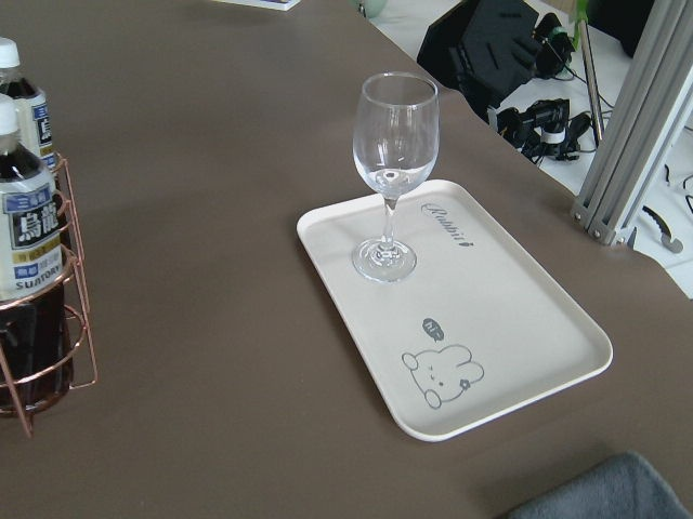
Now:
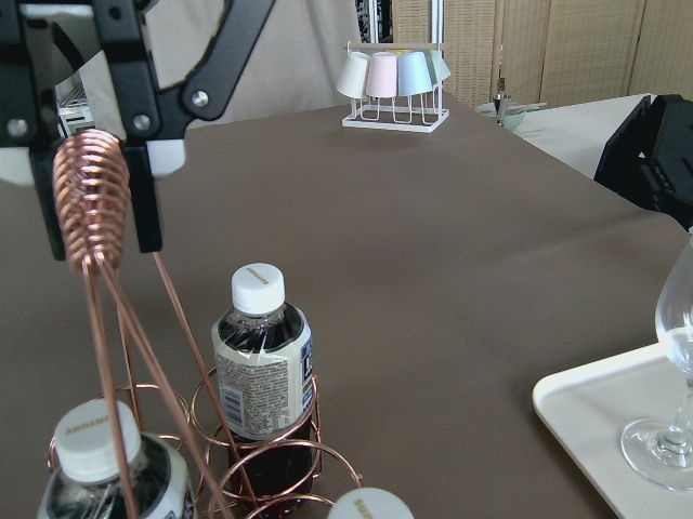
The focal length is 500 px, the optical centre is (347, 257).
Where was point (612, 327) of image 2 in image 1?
hidden
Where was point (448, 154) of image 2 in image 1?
[296, 32]
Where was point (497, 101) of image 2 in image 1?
out of view
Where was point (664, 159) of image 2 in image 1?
[470, 43]
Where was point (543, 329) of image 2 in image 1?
[327, 179]
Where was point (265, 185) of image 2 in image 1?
[111, 56]
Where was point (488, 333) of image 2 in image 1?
[282, 183]
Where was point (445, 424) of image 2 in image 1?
[227, 246]
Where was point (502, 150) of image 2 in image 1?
[347, 31]
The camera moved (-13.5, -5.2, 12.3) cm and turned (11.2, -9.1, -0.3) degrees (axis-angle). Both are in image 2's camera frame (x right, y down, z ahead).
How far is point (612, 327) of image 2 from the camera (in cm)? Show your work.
Match in image 1: hidden, so can't triangulate
Depth ≈ 54.4 cm
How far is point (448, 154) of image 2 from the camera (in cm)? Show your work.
Match in image 1: (296, 32)
Lens distortion: small
With the camera's turn undone = (296, 32) rotated by (-11.2, 9.1, 0.3) degrees = (377, 142)
Disparity in x = 377 − 448 = -71 px
Pixels from centre = 377 − 347 = 30 px
Depth = (focal length × move right − pixels from centre × move ahead) / disparity = (500 × (-13.5) − 30 × 12.3) / (-71) = (-6750 − 369) / (-71) = -7119 / (-71) = 100.3 cm
